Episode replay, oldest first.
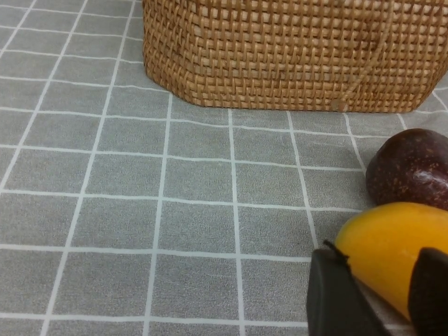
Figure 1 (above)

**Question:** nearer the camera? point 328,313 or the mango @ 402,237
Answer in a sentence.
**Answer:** Point 328,313 is in front.

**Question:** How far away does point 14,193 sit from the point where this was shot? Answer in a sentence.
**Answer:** It's roughly 25.0 cm from the lens.

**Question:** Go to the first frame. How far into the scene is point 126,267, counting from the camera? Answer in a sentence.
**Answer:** I'd say 22.4 cm.

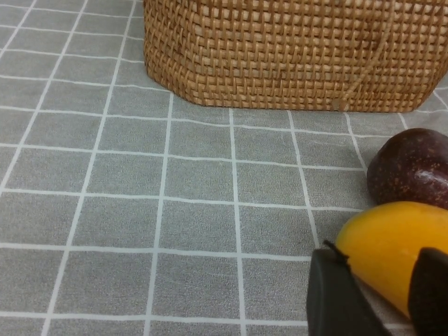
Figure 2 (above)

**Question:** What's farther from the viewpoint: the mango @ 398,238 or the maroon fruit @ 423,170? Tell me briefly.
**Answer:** Probably the maroon fruit.

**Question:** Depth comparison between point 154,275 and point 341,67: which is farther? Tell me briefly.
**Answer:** Point 341,67, I'd say.

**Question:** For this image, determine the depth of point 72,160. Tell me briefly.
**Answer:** Looks like 27.4 cm.

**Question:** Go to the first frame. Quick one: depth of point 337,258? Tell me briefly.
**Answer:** About 10.5 cm.

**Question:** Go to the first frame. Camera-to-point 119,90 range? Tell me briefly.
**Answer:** About 33.7 cm from the camera.

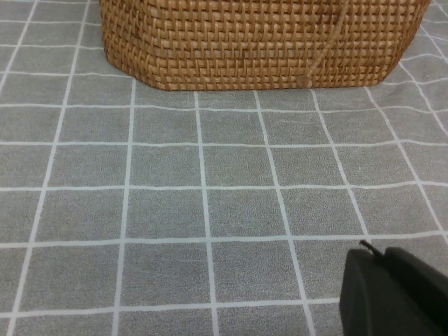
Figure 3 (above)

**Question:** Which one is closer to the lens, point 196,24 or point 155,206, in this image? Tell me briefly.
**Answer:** Going with point 155,206.

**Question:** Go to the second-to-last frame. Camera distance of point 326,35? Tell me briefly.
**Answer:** Maybe 30.0 cm.

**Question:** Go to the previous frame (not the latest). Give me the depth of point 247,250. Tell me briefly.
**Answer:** 24.2 cm.

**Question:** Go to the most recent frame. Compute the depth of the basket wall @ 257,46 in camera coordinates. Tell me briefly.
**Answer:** 31.0 cm.

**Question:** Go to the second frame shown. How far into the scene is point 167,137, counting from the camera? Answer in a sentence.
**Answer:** That's 30.3 cm.

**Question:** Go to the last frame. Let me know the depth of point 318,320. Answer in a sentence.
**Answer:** That's 21.1 cm.

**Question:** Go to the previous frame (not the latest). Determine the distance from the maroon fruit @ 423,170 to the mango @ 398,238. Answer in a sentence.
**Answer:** I get 5.7 cm.

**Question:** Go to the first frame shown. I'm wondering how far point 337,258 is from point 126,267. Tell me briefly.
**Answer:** Just about 14.6 cm.

